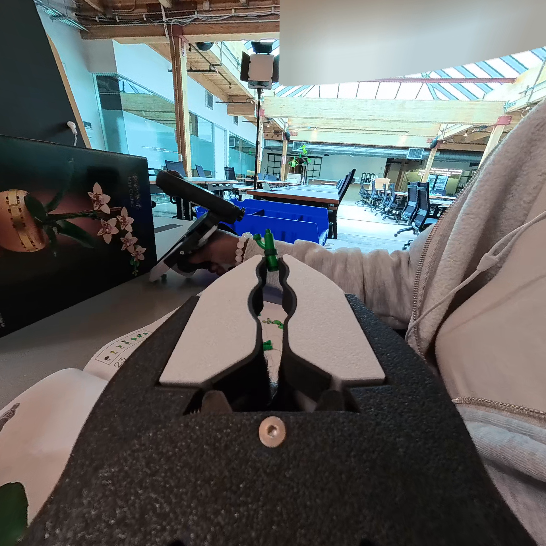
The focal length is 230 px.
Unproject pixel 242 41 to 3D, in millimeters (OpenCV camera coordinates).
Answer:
(-668, -5005, 4962)

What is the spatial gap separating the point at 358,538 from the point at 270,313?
0.28 m

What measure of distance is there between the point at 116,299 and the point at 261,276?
299 millimetres

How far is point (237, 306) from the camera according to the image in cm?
9.0

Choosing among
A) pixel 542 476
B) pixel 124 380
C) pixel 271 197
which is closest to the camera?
pixel 124 380

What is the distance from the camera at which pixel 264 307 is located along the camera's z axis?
0.33 metres

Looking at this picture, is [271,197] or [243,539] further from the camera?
[271,197]

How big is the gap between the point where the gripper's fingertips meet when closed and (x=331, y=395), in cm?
9.5

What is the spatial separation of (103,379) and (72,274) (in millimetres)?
168

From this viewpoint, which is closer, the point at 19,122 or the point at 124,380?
the point at 124,380

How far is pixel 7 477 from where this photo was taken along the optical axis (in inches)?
5.08

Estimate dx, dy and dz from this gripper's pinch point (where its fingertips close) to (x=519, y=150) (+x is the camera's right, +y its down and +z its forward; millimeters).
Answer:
(217, -99, 57)

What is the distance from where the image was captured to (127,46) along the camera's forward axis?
13.999 feet

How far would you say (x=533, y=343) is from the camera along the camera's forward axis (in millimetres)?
151

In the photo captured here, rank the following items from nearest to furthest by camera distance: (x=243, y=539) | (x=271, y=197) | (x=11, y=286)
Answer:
1. (x=243, y=539)
2. (x=11, y=286)
3. (x=271, y=197)

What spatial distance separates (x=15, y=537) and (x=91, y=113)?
6.19 m

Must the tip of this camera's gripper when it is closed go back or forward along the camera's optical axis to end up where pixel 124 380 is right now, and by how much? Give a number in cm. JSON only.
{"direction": "back", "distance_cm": 8.0}

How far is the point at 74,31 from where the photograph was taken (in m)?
3.89

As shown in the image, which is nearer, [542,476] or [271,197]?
[542,476]

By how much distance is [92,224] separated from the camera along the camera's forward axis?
29.9 centimetres

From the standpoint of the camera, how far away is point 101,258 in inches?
12.59

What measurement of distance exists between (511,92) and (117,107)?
26.118 feet

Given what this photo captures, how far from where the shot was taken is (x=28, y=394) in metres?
0.17

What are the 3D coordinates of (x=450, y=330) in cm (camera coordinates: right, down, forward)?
(16.8, 5.5, 21.7)

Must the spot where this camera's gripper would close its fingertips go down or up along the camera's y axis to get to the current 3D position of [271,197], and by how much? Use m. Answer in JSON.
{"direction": "up", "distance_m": 0.633}

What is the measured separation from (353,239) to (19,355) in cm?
415.2

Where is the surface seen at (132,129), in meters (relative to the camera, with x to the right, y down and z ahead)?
(-2.892, -2.944, 4.710)
